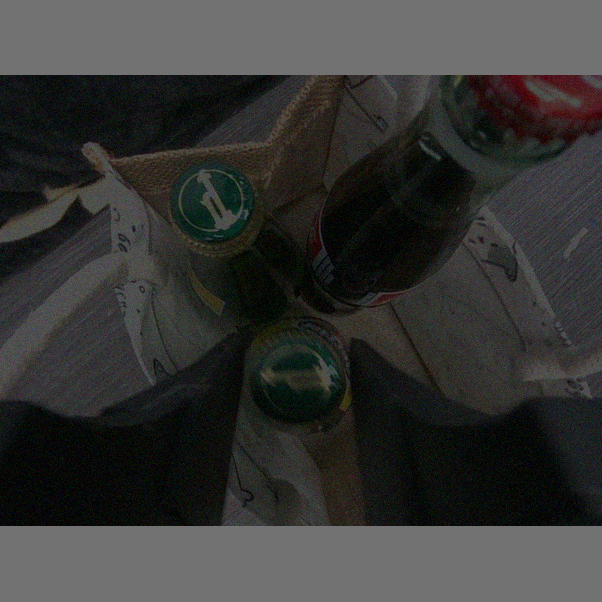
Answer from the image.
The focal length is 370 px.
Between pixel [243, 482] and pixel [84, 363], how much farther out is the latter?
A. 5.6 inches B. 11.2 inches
A. 5.6 inches
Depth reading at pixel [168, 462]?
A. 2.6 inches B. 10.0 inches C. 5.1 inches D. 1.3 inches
A. 2.6 inches
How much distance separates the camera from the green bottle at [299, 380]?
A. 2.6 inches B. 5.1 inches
B. 5.1 inches
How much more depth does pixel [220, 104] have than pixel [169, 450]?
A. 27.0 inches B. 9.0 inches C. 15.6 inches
B. 9.0 inches
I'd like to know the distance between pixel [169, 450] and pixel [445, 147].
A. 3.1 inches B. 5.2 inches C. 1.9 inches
A. 3.1 inches
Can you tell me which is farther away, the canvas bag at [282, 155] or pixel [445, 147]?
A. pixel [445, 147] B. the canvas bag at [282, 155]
B. the canvas bag at [282, 155]
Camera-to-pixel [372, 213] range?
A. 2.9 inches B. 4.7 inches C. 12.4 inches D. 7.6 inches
B. 4.7 inches
